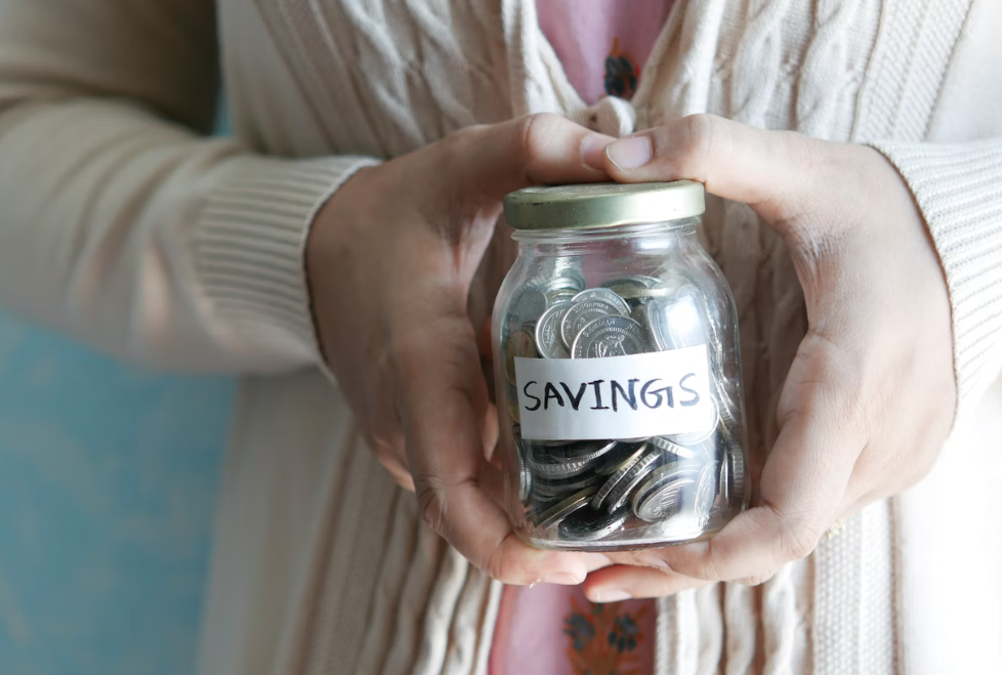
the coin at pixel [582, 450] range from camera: 36.4 centimeters
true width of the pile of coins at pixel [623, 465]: 6.6 centimeters
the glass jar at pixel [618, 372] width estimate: 7.4 centimeters
